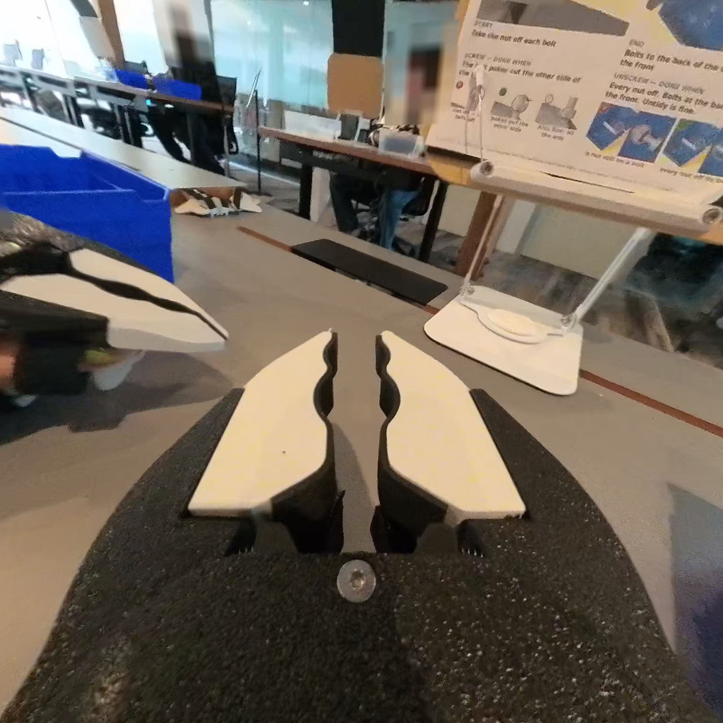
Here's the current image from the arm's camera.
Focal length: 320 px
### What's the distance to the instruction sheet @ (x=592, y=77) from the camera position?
Roughly 11.2 in.

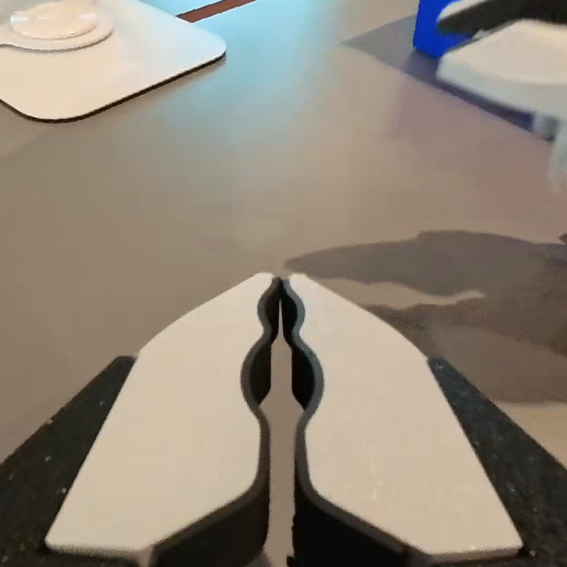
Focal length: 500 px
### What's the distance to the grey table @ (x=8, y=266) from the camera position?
Roughly 9.0 in.

